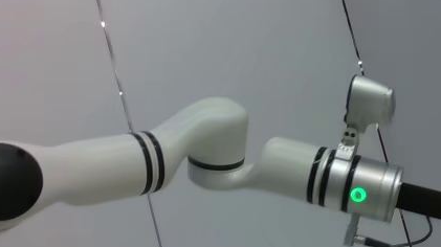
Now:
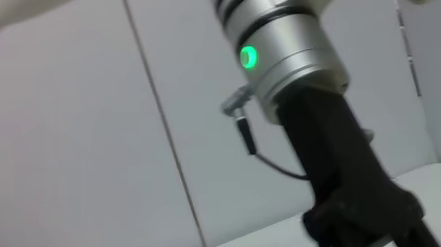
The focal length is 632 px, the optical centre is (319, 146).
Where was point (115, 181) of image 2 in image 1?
out of view
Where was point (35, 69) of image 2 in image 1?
[49, 228]
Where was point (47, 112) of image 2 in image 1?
out of view
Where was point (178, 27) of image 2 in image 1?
[187, 189]
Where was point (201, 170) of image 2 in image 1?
out of view
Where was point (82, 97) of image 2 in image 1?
out of view
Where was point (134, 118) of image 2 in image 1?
out of view
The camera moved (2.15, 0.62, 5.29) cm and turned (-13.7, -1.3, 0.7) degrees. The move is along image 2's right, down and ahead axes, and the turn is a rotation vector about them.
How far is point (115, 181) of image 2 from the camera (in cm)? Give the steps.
Match in image 1: out of view, so can't triangulate
Estimated depth ≈ 88.4 cm
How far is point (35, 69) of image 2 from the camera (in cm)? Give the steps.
Match in image 1: (49, 228)
Lens distortion: small
Corrected for the turn = (49, 228) rotated by (13.7, 1.3, -0.7) degrees = (67, 79)
Parallax in x = 67 - 35 = 32 px
Pixels from centre = 67 - 319 = -252 px
Depth = (focal length * move right - pixels from centre * move ahead) / parallax = (632 * 2.15 - (-252) * 5.29) / 32 = (1358.8 - (-1333.08)) / 32 = 2691.88 / 32 = 84.1 cm
